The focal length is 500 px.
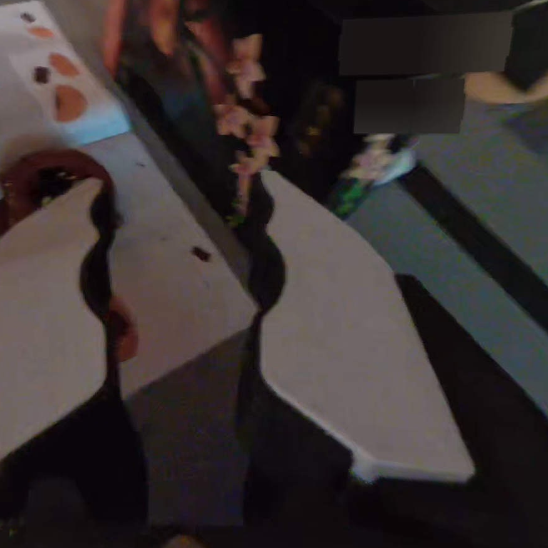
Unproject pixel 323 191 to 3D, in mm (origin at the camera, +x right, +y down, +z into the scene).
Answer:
(26, -51, 302)

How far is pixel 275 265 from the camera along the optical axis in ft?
0.321

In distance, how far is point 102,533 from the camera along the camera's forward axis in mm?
53

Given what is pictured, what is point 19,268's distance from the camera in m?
0.087

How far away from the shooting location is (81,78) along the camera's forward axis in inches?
16.29

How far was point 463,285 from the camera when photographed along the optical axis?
0.459 metres

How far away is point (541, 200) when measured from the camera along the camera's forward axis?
559 millimetres

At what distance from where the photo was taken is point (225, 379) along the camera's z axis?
338 millimetres

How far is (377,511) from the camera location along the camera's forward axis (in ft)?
0.223

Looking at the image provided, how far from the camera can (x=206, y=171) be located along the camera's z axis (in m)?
0.382
